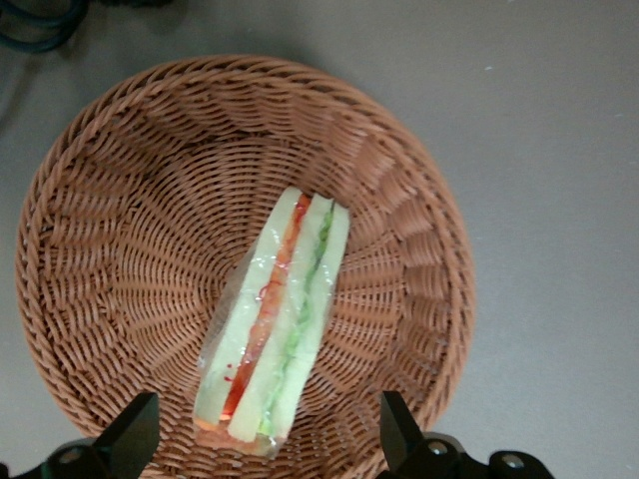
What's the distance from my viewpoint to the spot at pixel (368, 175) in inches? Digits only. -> 10.1
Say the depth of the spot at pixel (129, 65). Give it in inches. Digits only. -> 11.1
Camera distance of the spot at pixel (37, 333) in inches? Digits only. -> 9.6
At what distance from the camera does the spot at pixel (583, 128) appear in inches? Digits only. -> 10.3
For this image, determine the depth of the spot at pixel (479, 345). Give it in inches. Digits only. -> 11.3
